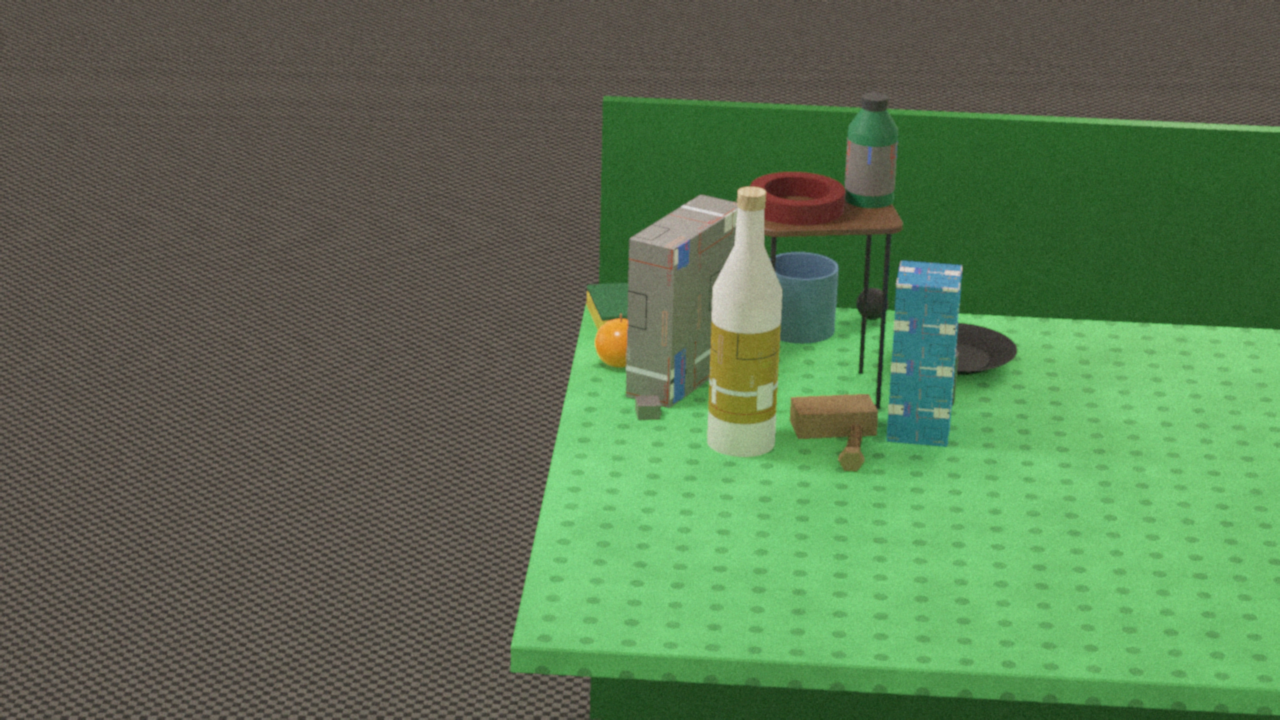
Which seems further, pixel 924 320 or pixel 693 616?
pixel 924 320

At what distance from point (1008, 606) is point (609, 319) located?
774 millimetres

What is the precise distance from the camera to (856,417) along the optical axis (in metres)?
3.35

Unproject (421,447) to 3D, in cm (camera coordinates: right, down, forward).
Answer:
(-38.0, 15.2, 516.6)

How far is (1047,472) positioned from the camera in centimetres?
329.2

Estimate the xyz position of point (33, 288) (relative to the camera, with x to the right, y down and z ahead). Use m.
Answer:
(-1.178, -0.139, 5.770)

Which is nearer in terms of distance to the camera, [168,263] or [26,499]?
[26,499]

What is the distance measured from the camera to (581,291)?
5.83m

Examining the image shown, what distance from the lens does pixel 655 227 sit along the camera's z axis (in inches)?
133.74

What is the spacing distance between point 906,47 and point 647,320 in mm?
4024

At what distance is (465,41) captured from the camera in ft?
23.79

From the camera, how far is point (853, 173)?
132.95 inches

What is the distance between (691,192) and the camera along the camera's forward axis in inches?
157.59

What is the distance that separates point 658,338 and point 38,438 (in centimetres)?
207.1

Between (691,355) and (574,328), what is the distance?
2.23m

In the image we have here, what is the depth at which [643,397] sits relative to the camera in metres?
3.40

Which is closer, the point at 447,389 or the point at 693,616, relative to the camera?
the point at 693,616
